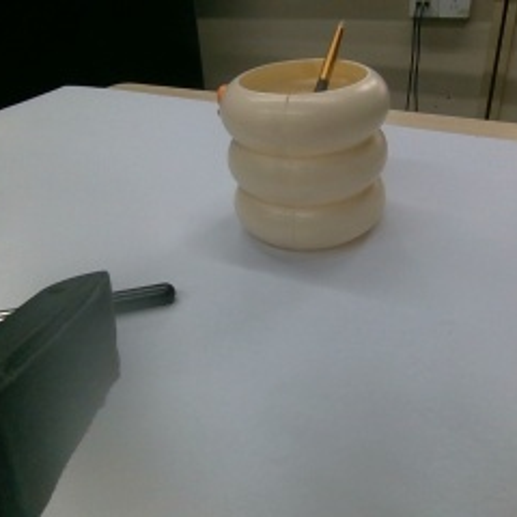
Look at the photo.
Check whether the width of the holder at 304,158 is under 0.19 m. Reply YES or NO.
YES
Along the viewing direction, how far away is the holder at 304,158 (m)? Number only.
0.262
